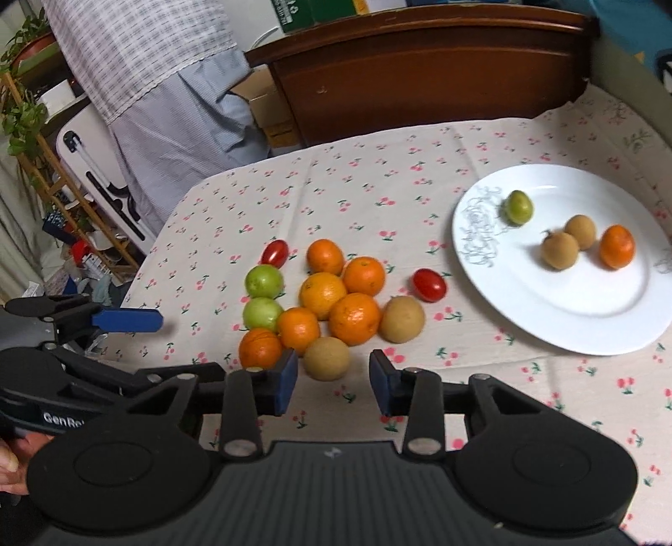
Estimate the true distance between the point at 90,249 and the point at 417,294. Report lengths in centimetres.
116.4 centimetres
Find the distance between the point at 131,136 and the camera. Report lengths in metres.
0.540 metres
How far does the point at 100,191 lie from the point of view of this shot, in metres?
0.662 metres
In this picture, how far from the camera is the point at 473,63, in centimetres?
29.5 centimetres
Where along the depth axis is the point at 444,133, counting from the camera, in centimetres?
33.7 centimetres
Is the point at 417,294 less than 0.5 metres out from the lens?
yes
